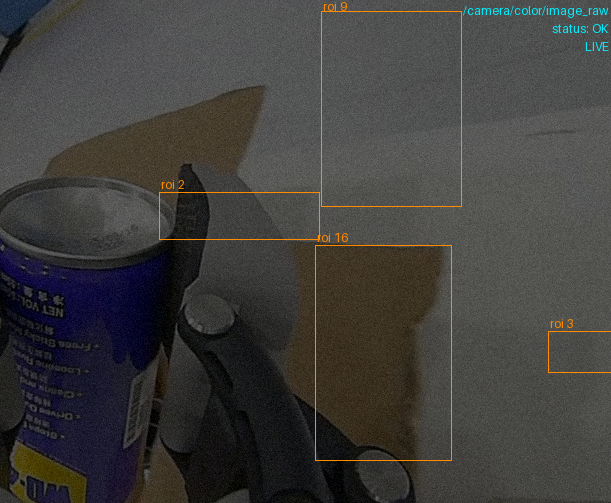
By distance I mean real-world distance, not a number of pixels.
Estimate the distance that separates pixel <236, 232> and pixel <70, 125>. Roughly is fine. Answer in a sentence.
They're about 2970 millimeters apart.
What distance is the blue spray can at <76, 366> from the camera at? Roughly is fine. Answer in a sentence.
The blue spray can at <76, 366> sits about 103 millimeters away.
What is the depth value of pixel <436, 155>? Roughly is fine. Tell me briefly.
Estimated at 445 millimeters.
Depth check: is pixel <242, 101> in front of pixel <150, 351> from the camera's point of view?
No.
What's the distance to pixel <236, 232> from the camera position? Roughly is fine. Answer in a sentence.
It's 102 millimeters away.
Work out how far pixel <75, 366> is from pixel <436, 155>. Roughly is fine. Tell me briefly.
Approximately 388 millimeters.
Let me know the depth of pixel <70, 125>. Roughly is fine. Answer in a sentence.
The camera is 2658 millimeters from pixel <70, 125>.
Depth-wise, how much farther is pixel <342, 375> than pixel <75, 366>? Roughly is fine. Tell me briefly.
Around 143 millimeters deeper.
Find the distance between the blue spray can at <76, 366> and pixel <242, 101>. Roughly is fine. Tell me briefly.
Close to 269 millimeters.
